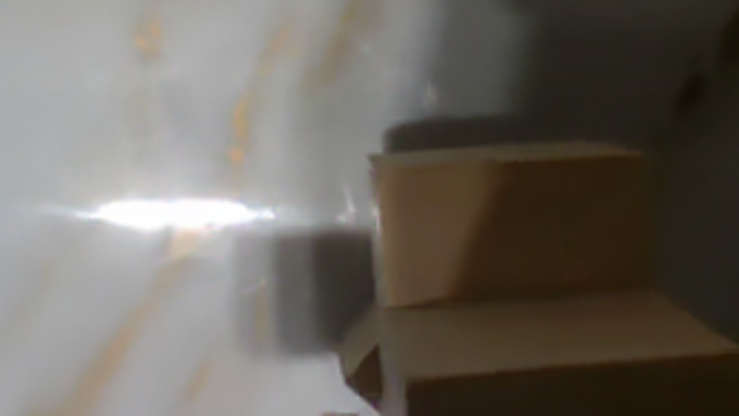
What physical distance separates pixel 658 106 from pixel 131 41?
0.450 ft

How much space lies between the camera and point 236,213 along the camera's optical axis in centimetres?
33.0

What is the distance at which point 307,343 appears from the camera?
0.333 metres

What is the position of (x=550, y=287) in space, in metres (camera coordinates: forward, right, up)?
(0.237, 0.033, -0.014)

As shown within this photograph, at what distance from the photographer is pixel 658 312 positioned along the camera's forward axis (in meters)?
0.220

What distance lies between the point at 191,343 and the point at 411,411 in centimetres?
15.1

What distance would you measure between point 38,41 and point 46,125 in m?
0.022

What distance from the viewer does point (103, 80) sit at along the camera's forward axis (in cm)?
32.5

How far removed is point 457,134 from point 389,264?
10.3 centimetres

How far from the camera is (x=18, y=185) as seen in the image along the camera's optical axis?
326mm

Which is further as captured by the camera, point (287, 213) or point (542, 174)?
point (287, 213)

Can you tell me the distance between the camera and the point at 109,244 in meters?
0.328

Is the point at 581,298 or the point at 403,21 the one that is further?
the point at 403,21

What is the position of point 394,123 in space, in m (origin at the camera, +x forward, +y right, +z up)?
(0.330, 0.007, 0.022)

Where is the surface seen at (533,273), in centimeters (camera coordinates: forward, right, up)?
(23.6, 3.0, -1.2)

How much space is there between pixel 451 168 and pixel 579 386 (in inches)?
2.24

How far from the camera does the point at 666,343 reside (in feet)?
0.649

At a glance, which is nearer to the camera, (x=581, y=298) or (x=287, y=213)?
(x=581, y=298)

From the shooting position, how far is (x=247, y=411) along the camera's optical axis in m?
0.334

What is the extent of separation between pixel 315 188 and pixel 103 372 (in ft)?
0.238

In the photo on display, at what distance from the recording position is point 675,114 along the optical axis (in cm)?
33.4
